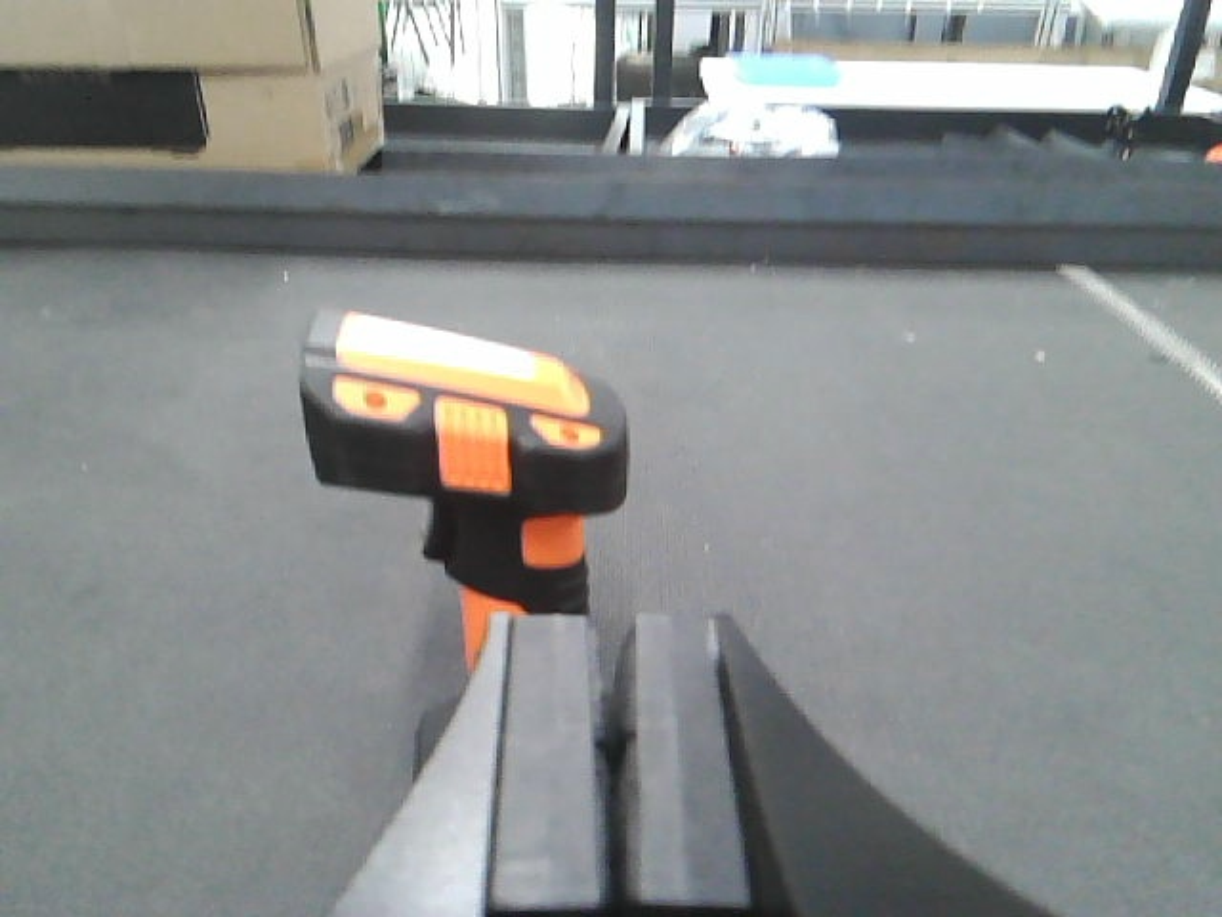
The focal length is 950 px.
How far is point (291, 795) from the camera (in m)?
0.364
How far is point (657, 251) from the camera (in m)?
0.916
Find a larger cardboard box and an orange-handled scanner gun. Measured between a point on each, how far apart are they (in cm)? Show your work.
Larger cardboard box: at (205, 37), depth ≈ 86.6 cm
Orange-handled scanner gun: at (485, 428), depth ≈ 27.5 cm
Gap in the image plane ≈ 48.7 cm
Depth gap = 86.6 - 27.5 = 59.1 cm
Total distance = √(gap in the image plane² + depth gap²) = √(48.7² + 59.1²) = 76.6 cm
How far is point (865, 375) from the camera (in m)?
0.696
